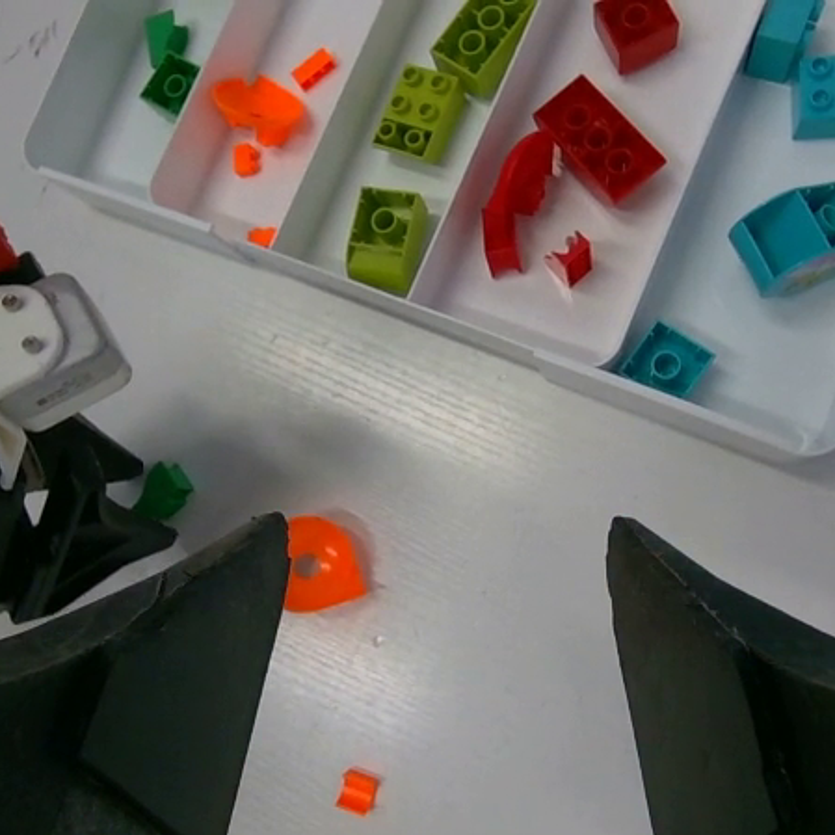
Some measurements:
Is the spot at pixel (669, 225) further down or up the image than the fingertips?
up
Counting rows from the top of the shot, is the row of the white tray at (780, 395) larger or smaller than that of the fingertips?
smaller
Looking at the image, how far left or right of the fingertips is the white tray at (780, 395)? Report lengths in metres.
0.15 m right
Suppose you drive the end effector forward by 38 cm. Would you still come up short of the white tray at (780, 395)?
nope
